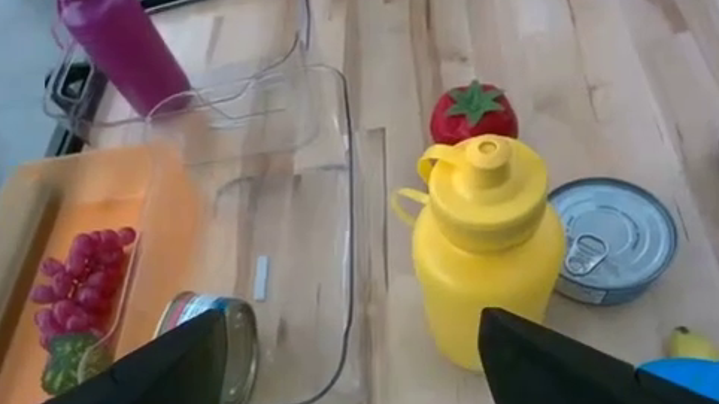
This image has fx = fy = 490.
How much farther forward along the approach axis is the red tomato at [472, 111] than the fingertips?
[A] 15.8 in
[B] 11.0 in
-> [B]
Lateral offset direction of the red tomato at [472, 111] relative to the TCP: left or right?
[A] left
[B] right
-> [B]
